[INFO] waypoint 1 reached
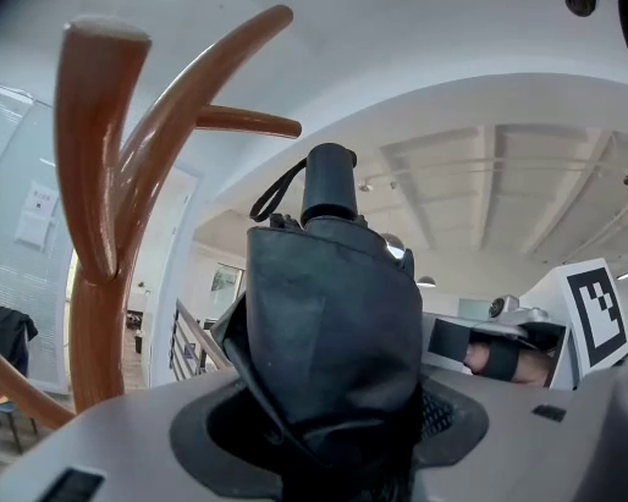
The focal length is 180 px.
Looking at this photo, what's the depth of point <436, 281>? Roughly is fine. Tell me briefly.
I'd estimate 4.7 meters.
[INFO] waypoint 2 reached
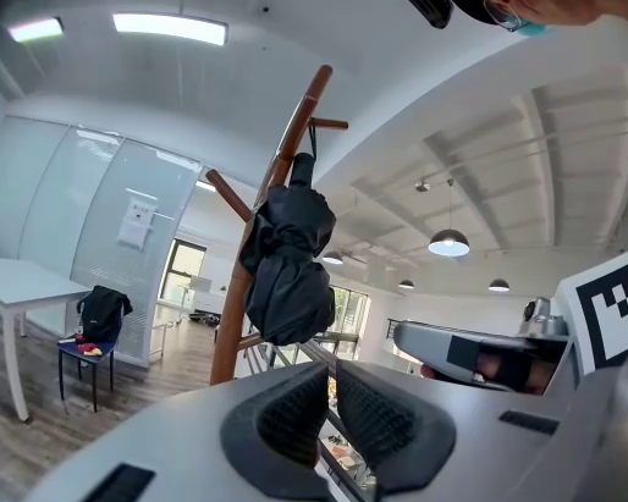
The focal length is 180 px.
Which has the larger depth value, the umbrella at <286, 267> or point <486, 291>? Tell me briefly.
Point <486, 291> sits farther back.
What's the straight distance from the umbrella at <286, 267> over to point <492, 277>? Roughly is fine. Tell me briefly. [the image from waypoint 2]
I'd say 6.0 meters.
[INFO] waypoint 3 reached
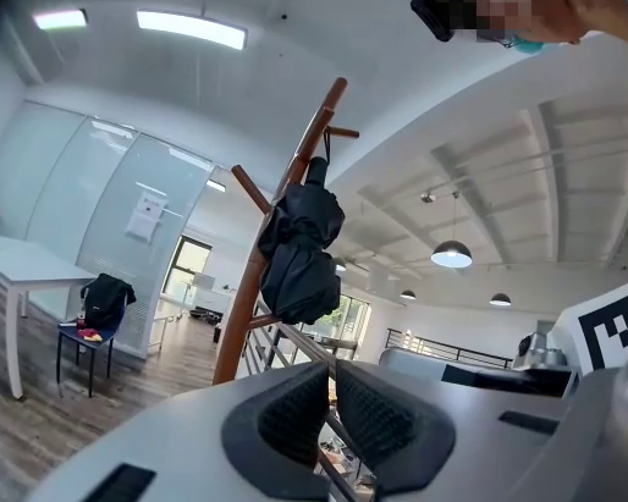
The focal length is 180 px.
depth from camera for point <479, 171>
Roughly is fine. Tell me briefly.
About 2.2 meters from the camera.
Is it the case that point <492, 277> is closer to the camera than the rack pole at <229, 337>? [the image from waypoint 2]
No
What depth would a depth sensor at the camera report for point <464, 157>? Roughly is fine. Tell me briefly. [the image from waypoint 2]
Its depth is about 2.3 meters.
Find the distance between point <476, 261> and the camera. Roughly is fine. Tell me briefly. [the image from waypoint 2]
It's roughly 4.2 meters from the lens.
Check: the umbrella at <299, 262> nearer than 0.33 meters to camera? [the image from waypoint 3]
Yes
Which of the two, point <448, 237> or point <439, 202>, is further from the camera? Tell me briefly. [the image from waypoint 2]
Point <439, 202>, it's more distant.
